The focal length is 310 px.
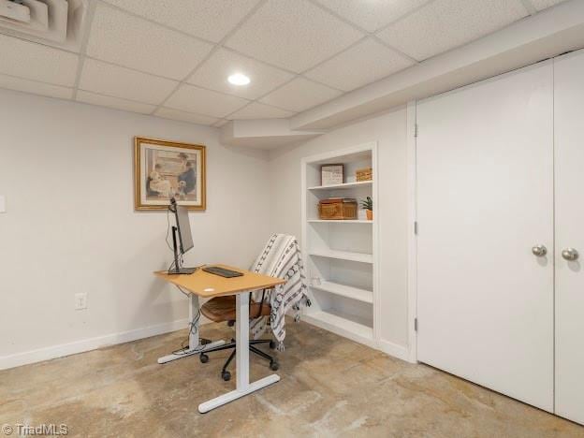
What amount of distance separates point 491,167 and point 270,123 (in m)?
2.12

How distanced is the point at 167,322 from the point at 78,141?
1.95 metres

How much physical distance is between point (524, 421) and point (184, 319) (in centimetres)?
297

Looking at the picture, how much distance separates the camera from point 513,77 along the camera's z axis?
196cm

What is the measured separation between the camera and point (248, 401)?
2.03 m

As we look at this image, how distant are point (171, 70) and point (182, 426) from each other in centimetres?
229

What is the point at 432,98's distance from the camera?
7.75 ft

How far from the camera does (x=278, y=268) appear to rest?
2604 millimetres

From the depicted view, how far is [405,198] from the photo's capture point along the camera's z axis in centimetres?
258

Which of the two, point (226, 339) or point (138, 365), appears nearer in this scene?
point (138, 365)

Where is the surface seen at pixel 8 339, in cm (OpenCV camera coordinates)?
(-229, 97, 250)

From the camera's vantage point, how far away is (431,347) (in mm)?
2404

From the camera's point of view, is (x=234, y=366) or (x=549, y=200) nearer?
(x=549, y=200)

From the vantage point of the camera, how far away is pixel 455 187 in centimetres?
224

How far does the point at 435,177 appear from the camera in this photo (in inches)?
92.6

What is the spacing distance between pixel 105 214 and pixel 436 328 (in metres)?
3.05

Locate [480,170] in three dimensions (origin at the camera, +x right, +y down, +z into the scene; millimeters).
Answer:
(1283, -328, 2107)

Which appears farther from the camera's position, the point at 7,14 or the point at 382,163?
the point at 382,163

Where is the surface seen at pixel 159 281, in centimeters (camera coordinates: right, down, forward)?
(-139, 65, 325)

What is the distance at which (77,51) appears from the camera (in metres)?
1.93

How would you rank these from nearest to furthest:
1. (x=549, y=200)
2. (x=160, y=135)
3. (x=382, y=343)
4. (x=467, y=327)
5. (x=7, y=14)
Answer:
(x=7, y=14) → (x=549, y=200) → (x=467, y=327) → (x=382, y=343) → (x=160, y=135)

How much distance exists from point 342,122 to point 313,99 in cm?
43

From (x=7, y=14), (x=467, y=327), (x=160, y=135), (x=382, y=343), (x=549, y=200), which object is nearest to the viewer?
(x=7, y=14)
